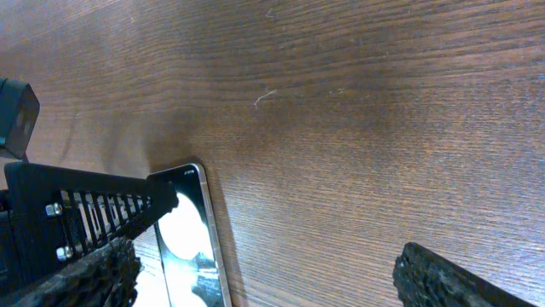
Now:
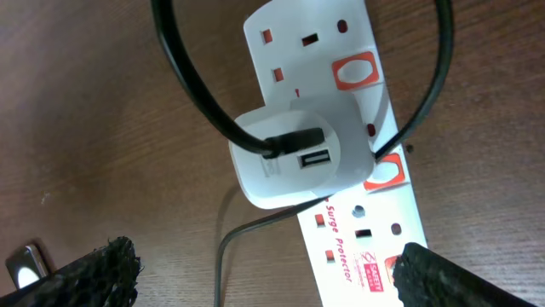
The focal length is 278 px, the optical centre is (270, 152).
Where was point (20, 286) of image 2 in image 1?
[166, 212]
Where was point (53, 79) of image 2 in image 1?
out of view
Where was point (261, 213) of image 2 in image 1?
out of view
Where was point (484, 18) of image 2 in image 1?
out of view
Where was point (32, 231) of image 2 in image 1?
[208, 143]
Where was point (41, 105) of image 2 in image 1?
out of view
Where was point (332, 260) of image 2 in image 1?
out of view
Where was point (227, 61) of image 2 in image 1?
out of view
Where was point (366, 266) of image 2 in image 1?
out of view
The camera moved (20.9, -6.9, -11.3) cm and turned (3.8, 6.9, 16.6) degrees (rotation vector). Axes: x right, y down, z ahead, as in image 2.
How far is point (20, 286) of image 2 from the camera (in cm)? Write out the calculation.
Same point in image 1: (166, 212)
Lens distortion: small
With the camera's turn undone = (166, 212) rotated by (-3.8, -6.9, -16.6) degrees = (150, 269)
Disparity in x = 150 - 20 = 130 px
Pixels from centre = 150 - 270 = -120 px
Depth = (focal length * move right - pixels from centre * move ahead) / disparity = (278 * 20.9 - (-120) * (-11.3)) / 130 = (5810.2 - 1356) / 130 = 4454.2 / 130 = 34.3 cm
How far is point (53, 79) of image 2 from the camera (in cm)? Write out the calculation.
Same point in image 1: out of view, so can't triangulate
Estimated depth: about 26.7 cm
